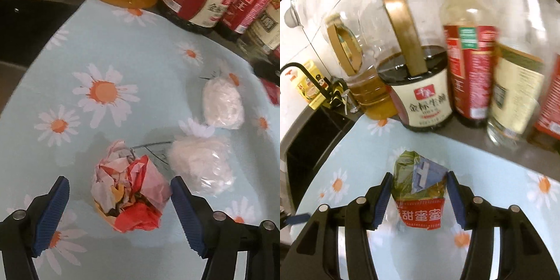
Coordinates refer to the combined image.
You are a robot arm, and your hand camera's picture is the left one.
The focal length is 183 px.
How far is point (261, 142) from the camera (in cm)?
19.0
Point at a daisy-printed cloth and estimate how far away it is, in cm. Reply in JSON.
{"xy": [91, 60], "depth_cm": 17.7}
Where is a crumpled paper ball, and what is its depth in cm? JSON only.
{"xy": [130, 193], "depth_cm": 10.4}
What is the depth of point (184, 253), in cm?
13.0
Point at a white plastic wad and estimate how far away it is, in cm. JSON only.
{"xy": [201, 164], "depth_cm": 11.7}
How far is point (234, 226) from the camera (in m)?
0.064
